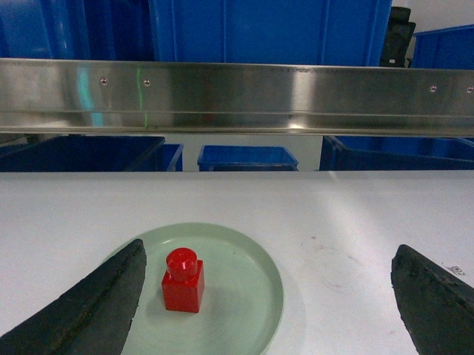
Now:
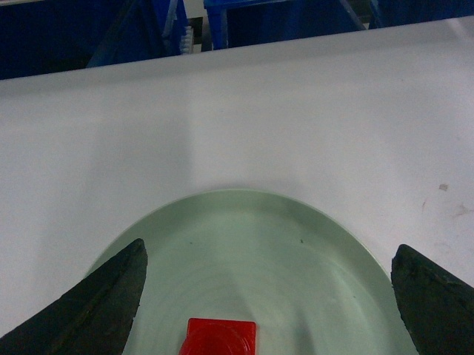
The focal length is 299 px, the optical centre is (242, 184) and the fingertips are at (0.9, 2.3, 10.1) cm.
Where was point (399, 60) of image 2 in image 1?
[300, 184]
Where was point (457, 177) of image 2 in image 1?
[321, 234]
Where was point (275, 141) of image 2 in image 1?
[227, 211]
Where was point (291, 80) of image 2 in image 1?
[241, 187]
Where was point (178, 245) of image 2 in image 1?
[165, 250]
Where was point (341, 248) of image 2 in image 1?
[256, 256]
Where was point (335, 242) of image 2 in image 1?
[253, 253]
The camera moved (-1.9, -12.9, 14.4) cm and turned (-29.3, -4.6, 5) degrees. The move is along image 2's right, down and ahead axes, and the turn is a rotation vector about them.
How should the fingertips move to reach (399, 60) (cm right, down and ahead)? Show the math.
Match in image 1: (300, 184)
Lens distortion: small
Corrected for the turn = (300, 184) rotated by (29.3, 4.6, -5) degrees = (329, 7)
Disparity in x = 329 − 399 = -70 px
Pixels from centre = 329 − 242 = 87 px
Depth = (focal length × move right − pixels from centre × move ahead) / disparity = (299 × (-1.9) − 87 × 14.4) / (-70) = (-568.1 − 1252.8) / (-70) = -1820.9 / (-70) = 26.0 cm
Right of the camera = (x − centre x) × depth / focal length = (399 − 242) × 26.0 / 299 = 13.7 cm
Down from the camera = (y − centre y) × depth / focal length = (60 − 184) × 26.0 / 299 = -10.8 cm
Offset = (right, down, depth) − fingertips = (13.7, -10.8, 26.0) − (0.9, 2.3, 10.1) = (12.8, -13.1, 15.9) cm
Between the fingers? no
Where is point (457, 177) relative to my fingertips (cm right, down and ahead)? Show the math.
Match in image 1: (321, 234)
Lens distortion: small
Corrected for the turn = (321, 234) rotated by (29.3, 4.6, -5) degrees = (350, 67)
Disparity in y = 67 − 177 = -110 px
Pixels from centre = 67 − 184 = -117 px
Depth = (focal length × move down − pixels from centre × move ahead) / disparity = (299 × (-12.9) − (-117) × 14.4) / (-110) = (-3857.1 − (-1684.8)) / (-110) = -2172.3 / (-110) = 19.7 cm
Right of the camera = (x − centre x) × depth / focal length = (457 − 242) × 19.7 / 299 = 14.2 cm
Down from the camera = (y − centre y) × depth / focal length = (177 − 184) × 19.7 / 299 = -0.5 cm
Offset = (right, down, depth) − fingertips = (14.2, -0.5, 19.7) − (0.9, 2.3, 10.1) = (13.3, -2.8, 9.6) cm
Between the fingers? no
